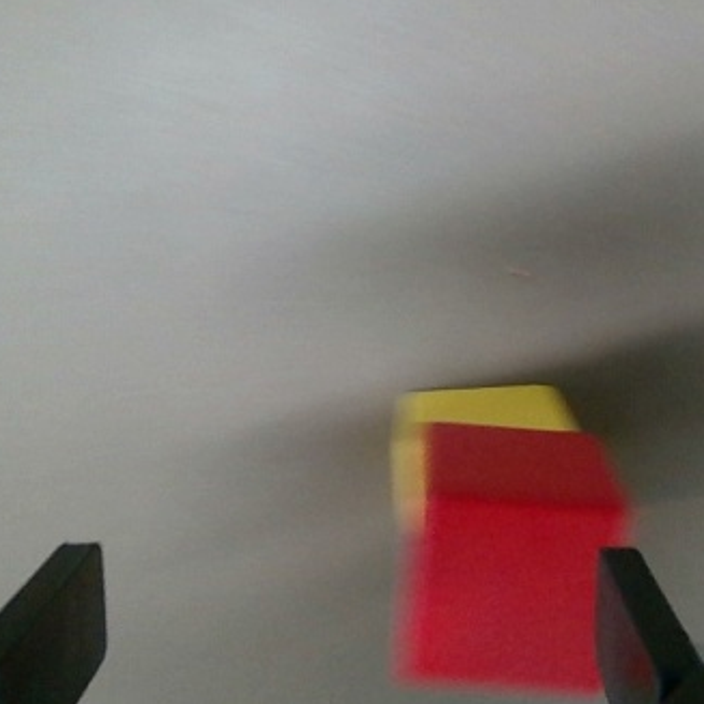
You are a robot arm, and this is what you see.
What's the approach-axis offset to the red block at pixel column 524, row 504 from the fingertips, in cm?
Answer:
3.2 cm.
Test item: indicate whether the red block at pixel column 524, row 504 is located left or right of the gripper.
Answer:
Right.
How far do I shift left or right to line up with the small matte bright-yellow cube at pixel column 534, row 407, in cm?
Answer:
Right by 5.2 cm.
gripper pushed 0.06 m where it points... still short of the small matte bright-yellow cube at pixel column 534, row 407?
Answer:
Yes.
